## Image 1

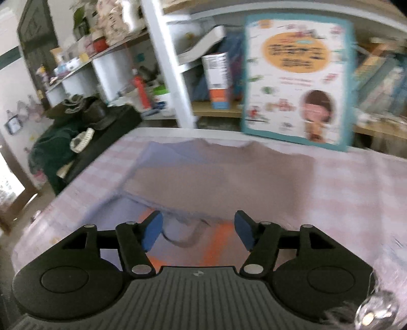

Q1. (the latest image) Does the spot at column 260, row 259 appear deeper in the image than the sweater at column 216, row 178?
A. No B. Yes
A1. A

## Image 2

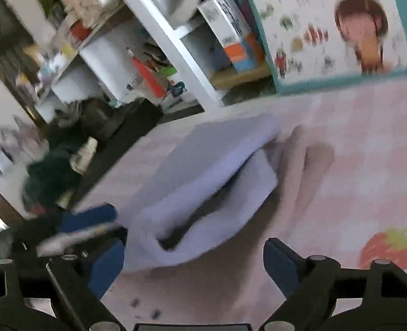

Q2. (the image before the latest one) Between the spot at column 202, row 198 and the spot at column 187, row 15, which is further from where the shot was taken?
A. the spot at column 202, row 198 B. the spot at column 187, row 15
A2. B

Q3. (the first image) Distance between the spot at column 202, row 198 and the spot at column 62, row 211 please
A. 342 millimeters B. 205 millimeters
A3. A

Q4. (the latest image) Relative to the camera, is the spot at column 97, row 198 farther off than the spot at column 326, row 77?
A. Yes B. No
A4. A

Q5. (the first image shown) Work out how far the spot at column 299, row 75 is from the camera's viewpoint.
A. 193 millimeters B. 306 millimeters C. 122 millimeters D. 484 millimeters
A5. B

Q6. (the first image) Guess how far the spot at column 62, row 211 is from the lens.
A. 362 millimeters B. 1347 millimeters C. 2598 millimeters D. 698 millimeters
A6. A

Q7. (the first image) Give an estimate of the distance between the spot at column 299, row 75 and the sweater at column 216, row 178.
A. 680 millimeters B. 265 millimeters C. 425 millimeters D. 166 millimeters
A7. B

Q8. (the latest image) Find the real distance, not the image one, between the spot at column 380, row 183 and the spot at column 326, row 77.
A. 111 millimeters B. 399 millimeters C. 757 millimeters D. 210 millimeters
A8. D

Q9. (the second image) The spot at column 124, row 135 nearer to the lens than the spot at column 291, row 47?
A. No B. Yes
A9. A

